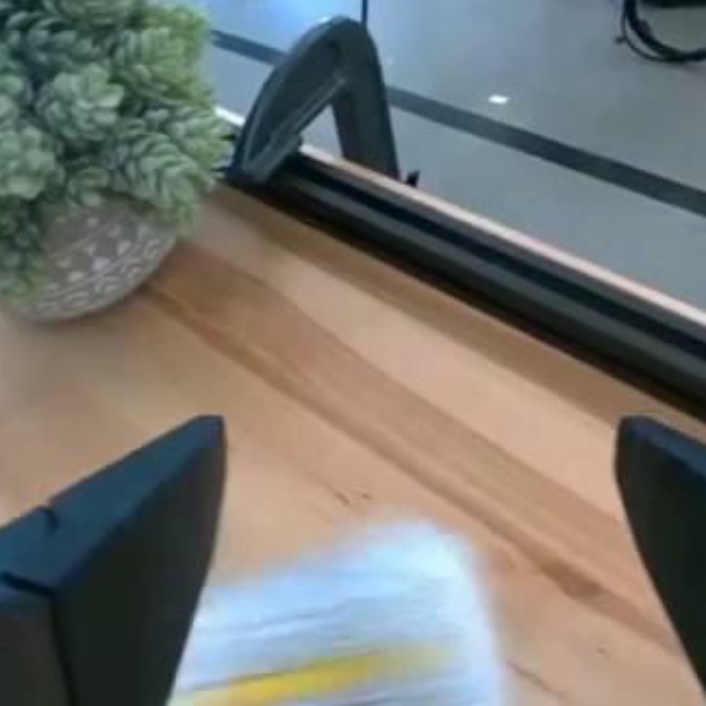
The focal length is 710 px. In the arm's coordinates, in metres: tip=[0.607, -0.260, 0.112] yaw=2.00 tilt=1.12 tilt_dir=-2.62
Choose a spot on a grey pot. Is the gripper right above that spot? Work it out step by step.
Grey pot: pixel (109, 248)
Going straight down, the gripper lands at: (480, 658)
Gap right in the image: about -0.117 m
Gap up in the image: about 0.135 m
Image right, in the arm's axes = (cos(yaw), sin(yaw)) = (cos(2.00), sin(2.00)) = (-0.416, 0.909)
Image up, in the arm's axes = (-sin(yaw), cos(yaw)) = (-0.909, -0.416)
Move = gap right * image right + gap up * image up = -0.117 * (-0.416, 0.909) + 0.135 * (-0.909, -0.416) = (-0.074, -0.163) m
Goal = tip + move = (0.607, -0.260) + (-0.074, -0.163) = (0.533, -0.423) m
Distance to move = sqrt((-0.074)^2 + (-0.163)^2) = 0.179 m
Lined up (within 0.02 m)? 0.179 >= 0.02, so no
